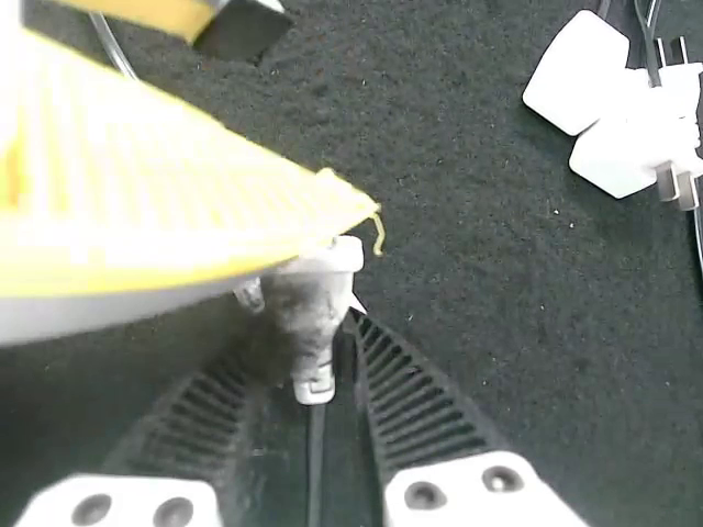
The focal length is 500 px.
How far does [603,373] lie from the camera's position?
7.75 inches

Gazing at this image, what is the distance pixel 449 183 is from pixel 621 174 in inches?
2.76

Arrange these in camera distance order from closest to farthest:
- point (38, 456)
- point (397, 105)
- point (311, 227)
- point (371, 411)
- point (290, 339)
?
point (311, 227)
point (371, 411)
point (290, 339)
point (38, 456)
point (397, 105)

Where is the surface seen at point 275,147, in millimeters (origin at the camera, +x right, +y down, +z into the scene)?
(-26, -40, 185)

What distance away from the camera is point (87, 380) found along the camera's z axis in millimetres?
154

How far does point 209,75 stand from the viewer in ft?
0.61

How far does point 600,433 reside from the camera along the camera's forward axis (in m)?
0.19

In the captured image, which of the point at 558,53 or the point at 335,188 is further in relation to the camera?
the point at 558,53

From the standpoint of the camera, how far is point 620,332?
0.20m

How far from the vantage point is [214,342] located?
0.543ft

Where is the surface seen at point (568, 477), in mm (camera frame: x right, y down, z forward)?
(82, 81, 184)

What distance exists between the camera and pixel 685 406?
0.20m

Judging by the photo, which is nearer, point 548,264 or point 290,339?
point 290,339

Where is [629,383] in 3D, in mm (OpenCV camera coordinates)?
(113, 50, 199)

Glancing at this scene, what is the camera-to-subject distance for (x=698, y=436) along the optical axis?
20.1 cm

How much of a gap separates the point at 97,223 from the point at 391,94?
178mm

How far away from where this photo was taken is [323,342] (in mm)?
119

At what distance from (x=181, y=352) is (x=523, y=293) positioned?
12.9 cm

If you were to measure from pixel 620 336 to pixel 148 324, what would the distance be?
179mm

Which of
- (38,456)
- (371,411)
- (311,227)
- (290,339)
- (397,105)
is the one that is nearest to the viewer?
(311,227)

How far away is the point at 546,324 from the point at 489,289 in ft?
0.09

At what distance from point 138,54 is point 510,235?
156 mm

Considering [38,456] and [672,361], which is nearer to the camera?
[38,456]
